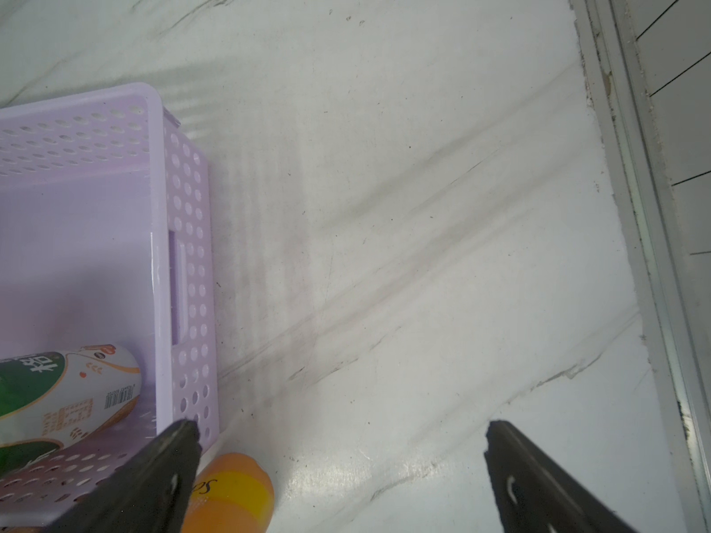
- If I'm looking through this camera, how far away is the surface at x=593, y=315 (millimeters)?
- It's roughly 240 mm from the lens.
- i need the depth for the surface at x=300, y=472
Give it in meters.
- Somewhere near 0.243 m.
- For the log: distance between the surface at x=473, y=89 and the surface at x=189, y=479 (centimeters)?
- About 30.5 cm, straight-line.
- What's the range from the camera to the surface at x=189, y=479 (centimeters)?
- Its depth is about 8.9 cm.
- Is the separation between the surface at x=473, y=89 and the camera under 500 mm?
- yes
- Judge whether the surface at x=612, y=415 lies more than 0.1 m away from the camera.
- yes
